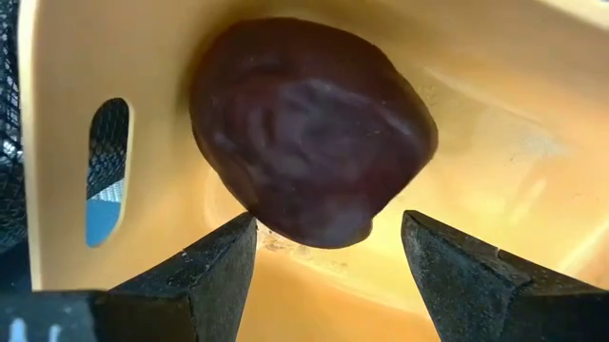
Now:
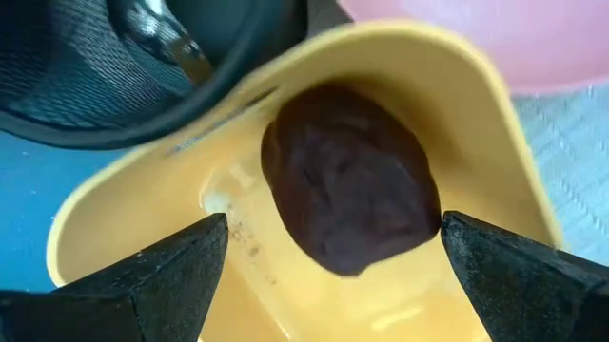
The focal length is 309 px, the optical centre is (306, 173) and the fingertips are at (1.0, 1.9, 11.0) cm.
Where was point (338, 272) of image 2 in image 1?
[338, 246]
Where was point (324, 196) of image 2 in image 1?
[265, 168]
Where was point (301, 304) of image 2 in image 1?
[385, 266]
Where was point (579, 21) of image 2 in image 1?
out of view
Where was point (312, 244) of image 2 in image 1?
[288, 230]
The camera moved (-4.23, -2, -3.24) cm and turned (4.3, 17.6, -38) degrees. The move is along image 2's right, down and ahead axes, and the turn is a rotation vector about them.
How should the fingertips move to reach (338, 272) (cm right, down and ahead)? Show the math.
In image 1: (338, 246)
Lens distortion: small
Without the rotation = (338, 246) rotated by (-4.3, -17.6, 38) degrees = (185, 246)
Parallax in x = 185 − 338 = -153 px
Pixels from centre = 185 − 306 = -121 px
Depth = (focal length × move right − pixels from centre × move ahead) / parallax = (309 × (-4.23) − (-121) × (-3.24)) / (-153) = (-1307.07 − 392.04) / (-153) = -1699.11 / (-153) = 11.1 cm
Right of the camera = (x − centre x) × depth / focal length = (338 − 306) × 11.1 / 309 = 1.1 cm
Down from the camera = (y − centre y) × depth / focal length = (272 − 173) × 11.1 / 309 = 3.6 cm
From the fingertips = (right, down, depth) − fingertips = (1.1, 3.6, 11.1) − (1.0, 1.9, 11.0) = (0.1, 1.7, 0.1) cm
Is that point where the fingertips would close? maybe
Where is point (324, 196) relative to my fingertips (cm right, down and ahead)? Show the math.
In image 1: (265, 168)
Lens distortion: small
Without the rotation = (265, 168) rotated by (-4.3, -17.6, 38) degrees = (174, 132)
Parallax in x = 174 − 324 = -150 px
Pixels from centre = 174 − 306 = -132 px
Depth = (focal length × move right − pixels from centre × move ahead) / parallax = (309 × (-4.23) − (-132) × (-3.24)) / (-150) = (-1307.07 − 427.68) / (-150) = -1734.75 / (-150) = 11.6 cm
Right of the camera = (x − centre x) × depth / focal length = (324 − 306) × 11.6 / 309 = 0.7 cm
Down from the camera = (y − centre y) × depth / focal length = (196 − 173) × 11.6 / 309 = 0.9 cm
From the fingertips = (right, down, depth) − fingertips = (0.7, 0.9, 11.6) − (1.0, 1.9, 11.0) = (-0.3, -1.0, 0.6) cm
Is that point where the fingertips would close? maybe
